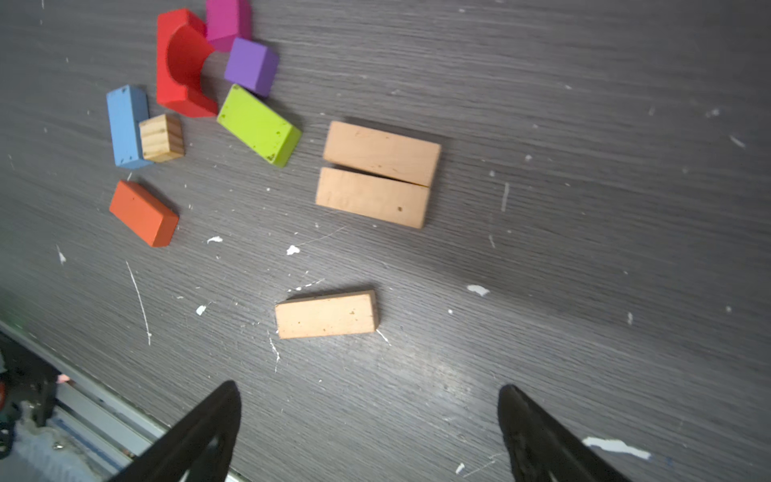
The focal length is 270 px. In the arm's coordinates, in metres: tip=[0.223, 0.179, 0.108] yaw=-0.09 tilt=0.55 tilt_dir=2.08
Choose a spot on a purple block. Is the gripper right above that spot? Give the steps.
Purple block: at (253, 62)
Going straight down, the gripper lands at: (413, 317)
Offset right in the image ≈ -0.112 m
Offset up in the image ≈ 0.170 m
Image right, in the arm's axes = (cos(yaw), sin(yaw)) = (cos(-0.09), sin(-0.09)) = (0.996, -0.090)
Image up, in the arm's axes = (-sin(yaw), cos(yaw)) = (0.090, 0.996)
Move = offset right × image right + offset up × image up = -0.112 × (0.996, -0.090) + 0.170 × (0.090, 0.996) = (-0.096, 0.179) m
New position = tip + move = (0.223, 0.179) + (-0.096, 0.179) = (0.127, 0.358) m
Distance to move = √((-0.096)² + 0.179²) = 0.203 m
Lined up (within 0.02 m)? 0.203 ≥ 0.02, so no
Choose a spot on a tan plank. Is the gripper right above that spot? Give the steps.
Tan plank: at (343, 313)
Going straight down, the gripper lands at: (413, 317)
Offset right in the image ≈ -0.044 m
Offset up in the image ≈ 0.002 m
Image right, in the arm's axes = (cos(yaw), sin(yaw)) = (cos(-0.09), sin(-0.09)) = (0.996, -0.090)
Image up, in the arm's axes = (-sin(yaw), cos(yaw)) = (0.090, 0.996)
Move = offset right × image right + offset up × image up = -0.044 × (0.996, -0.090) + 0.002 × (0.090, 0.996) = (-0.044, 0.006) m
New position = tip + move = (0.223, 0.179) + (-0.044, 0.006) = (0.179, 0.185) m
Distance to move = √((-0.044)² + 0.006²) = 0.044 m
Lined up (within 0.02 m)? 0.044 ≥ 0.02, so no
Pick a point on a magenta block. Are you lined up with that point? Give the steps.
Magenta block: at (221, 21)
Going straight down, the gripper lands at: (413, 317)
Offset right in the image ≈ -0.139 m
Offset up in the image ≈ 0.202 m
Image right, in the arm's axes = (cos(yaw), sin(yaw)) = (cos(-0.09), sin(-0.09)) = (0.996, -0.090)
Image up, in the arm's axes = (-sin(yaw), cos(yaw)) = (0.090, 0.996)
Move = offset right × image right + offset up × image up = -0.139 × (0.996, -0.090) + 0.202 × (0.090, 0.996) = (-0.120, 0.214) m
New position = tip + move = (0.223, 0.179) + (-0.120, 0.214) = (0.103, 0.393) m
Distance to move = √((-0.120)² + 0.214²) = 0.245 m
Lined up (within 0.02 m)? 0.245 ≥ 0.02, so no
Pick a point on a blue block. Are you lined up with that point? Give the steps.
Blue block: at (127, 99)
Going straight down, the gripper lands at: (413, 317)
Offset right in the image ≈ -0.242 m
Offset up in the image ≈ 0.162 m
Image right, in the arm's axes = (cos(yaw), sin(yaw)) = (cos(-0.09), sin(-0.09)) = (0.996, -0.090)
Image up, in the arm's axes = (-sin(yaw), cos(yaw)) = (0.090, 0.996)
Move = offset right × image right + offset up × image up = -0.242 × (0.996, -0.090) + 0.162 × (0.090, 0.996) = (-0.226, 0.183) m
New position = tip + move = (0.223, 0.179) + (-0.226, 0.183) = (-0.003, 0.362) m
Distance to move = √((-0.226)² + 0.183²) = 0.291 m
Lined up (within 0.02 m)? 0.291 ≥ 0.02, so no
